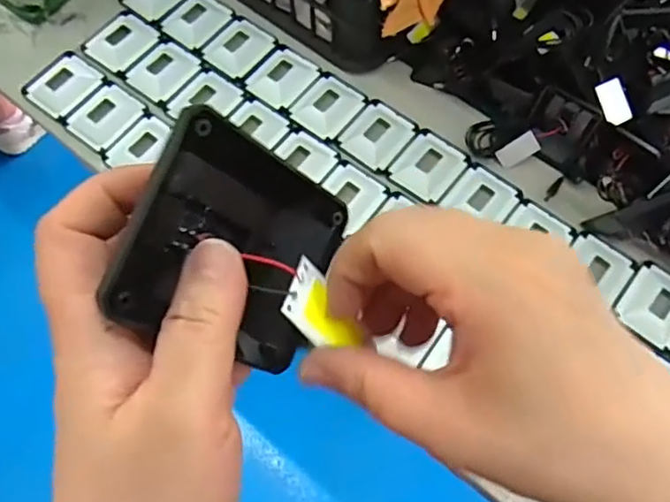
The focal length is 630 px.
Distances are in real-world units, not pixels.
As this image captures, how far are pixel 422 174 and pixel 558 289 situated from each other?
527 mm

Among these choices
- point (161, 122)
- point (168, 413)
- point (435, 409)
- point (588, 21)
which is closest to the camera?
point (168, 413)

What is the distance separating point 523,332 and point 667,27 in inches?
26.04

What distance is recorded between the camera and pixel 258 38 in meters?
0.767

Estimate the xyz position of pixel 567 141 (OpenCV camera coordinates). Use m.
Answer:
(0.257, -0.121, 0.693)

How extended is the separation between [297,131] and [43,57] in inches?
13.14

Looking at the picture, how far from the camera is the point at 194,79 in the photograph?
2.442ft

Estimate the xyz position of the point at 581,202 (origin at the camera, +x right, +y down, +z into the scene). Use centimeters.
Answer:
(26.8, -5.2, 68.0)

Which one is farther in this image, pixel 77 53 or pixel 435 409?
pixel 77 53

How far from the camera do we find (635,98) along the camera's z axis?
668mm

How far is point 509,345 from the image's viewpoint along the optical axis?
0.166 m

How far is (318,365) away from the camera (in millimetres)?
204

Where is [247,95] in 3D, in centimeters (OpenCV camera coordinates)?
(-10.2, -18.2, 73.5)

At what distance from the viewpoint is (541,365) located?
0.542 feet

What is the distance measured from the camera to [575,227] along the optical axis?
671 mm

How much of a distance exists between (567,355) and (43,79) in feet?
2.439

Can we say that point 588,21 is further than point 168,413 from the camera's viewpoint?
Yes

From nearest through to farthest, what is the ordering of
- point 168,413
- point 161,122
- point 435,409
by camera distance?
point 168,413 → point 435,409 → point 161,122

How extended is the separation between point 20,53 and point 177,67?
0.202 metres

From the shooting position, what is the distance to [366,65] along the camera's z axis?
73.7 centimetres

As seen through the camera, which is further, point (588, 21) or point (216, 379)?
point (588, 21)

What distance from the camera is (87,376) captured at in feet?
0.549
